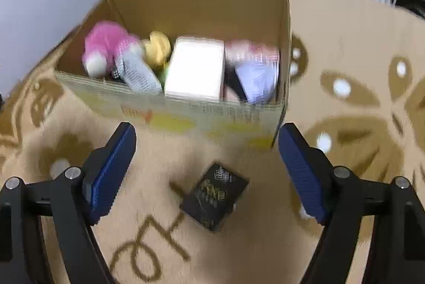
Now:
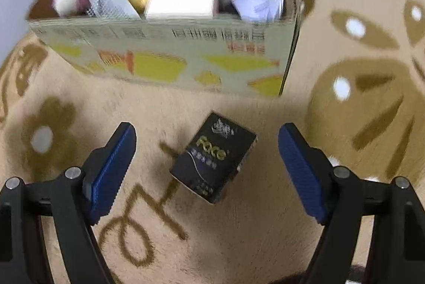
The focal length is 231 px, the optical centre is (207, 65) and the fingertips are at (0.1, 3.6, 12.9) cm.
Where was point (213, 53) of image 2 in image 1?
[219, 120]
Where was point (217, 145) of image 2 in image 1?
[218, 187]
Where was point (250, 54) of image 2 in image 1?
[248, 123]
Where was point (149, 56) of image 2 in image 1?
[165, 116]
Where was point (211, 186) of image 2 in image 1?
[212, 219]
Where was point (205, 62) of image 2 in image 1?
[211, 125]
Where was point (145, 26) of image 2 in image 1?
[168, 100]
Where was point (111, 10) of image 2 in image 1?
[135, 76]
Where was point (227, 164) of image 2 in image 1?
[225, 203]
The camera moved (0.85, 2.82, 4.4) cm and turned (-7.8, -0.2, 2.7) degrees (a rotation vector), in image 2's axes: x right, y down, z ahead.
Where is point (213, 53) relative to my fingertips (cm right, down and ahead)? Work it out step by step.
Match in image 1: (219, 120)
Lens distortion: small
Without the rotation = (219, 120) rotated by (7.8, 0.2, -2.7) degrees = (221, 87)
Disparity in y = 87 - 53 = 34 px
Pixels from centre = 87 - 65 = 22 px
Depth = (focal length * move down - pixels from centre * move ahead) / disparity = (231 * 2.82 - 22 * 4.4) / 34 = (651.42 - 96.8) / 34 = 554.62 / 34 = 16.3 cm
Right of the camera = (x - centre x) * depth / focal length = (213 - 207) * 16.3 / 231 = 0.4 cm
Down from the camera = (y - centre y) * depth / focal length = (53 - 65) * 16.3 / 231 = -0.8 cm
Offset = (right, down, depth) - fingertips = (0.4, -0.8, 16.3) - (0.1, 3.6, 12.9) = (0.3, -4.4, 3.4) cm
If I closed now, would that point be between the fingertips? no
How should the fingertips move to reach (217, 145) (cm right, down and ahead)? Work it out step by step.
Match in image 1: (218, 187)
Lens distortion: too large to triangulate
Depth by eye ~ 17.1 cm
Right of the camera ~ 0.7 cm
Down from the camera ~ 6.2 cm
Offset = (right, down, depth) - fingertips = (0.7, 6.2, 17.1) - (0.1, 3.6, 12.9) = (0.6, 2.6, 4.2) cm
If I closed now, would that point be between the fingertips? no
